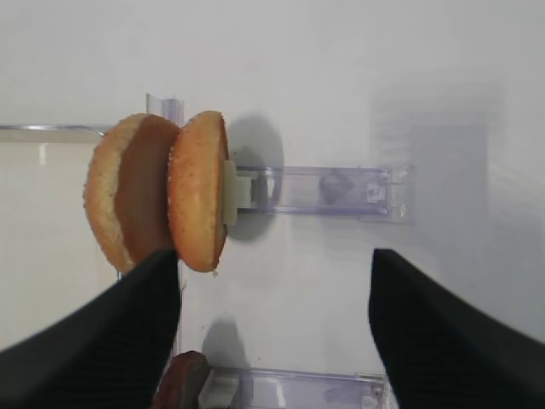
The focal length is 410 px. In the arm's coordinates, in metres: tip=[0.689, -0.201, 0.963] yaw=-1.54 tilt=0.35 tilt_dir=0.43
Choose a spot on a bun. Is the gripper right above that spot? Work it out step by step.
Bun: pixel (199, 153)
Spot straight below the gripper: (306, 212)
Gap right in the image ≈ -0.049 m
Gap up in the image ≈ 0.039 m
Image right, in the arm's axes = (cos(yaw), sin(yaw)) = (cos(-1.54), sin(-1.54)) = (0.031, -1.000)
Image up, in the arm's axes = (-sin(yaw), cos(yaw)) = (1.000, 0.031)
Move = gap right × image right + gap up × image up = -0.049 × (0.031, -1.000) + 0.039 × (1.000, 0.031) = (0.037, 0.050) m
Target = tip + move = (0.689, -0.201) + (0.037, 0.050) = (0.726, -0.151) m
Distance to move = √(0.037² + 0.050²) = 0.062 m
Lined up (within 0.02 m)? 0.062 ≥ 0.02, so no
